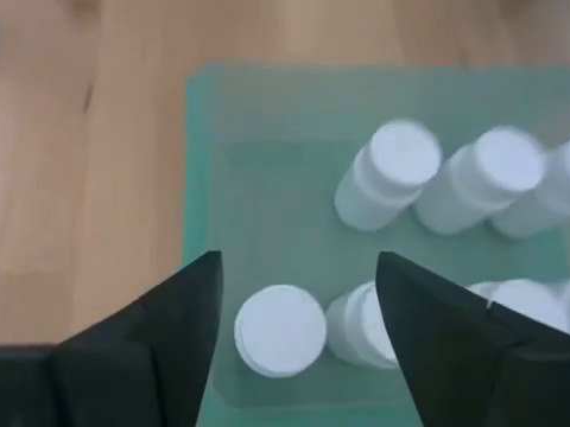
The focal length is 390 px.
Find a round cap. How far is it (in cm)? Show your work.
Position in the image: (279, 332)
Edges: (280, 285), (280, 376)
Span in pixels = 376 - 285 = 91 px
Actual span ≈ 3.6 cm
Depth = focal length · actual span / span in pixels = 390 · 3.6 / 91 = 15.4 cm
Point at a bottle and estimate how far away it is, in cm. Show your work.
Position in the image: (396, 164)
Edges: (358, 155), (415, 199)
Span in pixels = √((415 - 358)² + (199 - 155)²) = 72 px
Actual span ≈ 3.7 cm
Depth = focal length · actual span / span in pixels = 390 · 3.7 / 72 = 20.0 cm
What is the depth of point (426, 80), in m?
0.219
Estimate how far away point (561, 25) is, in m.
0.327
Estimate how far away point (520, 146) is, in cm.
19.5
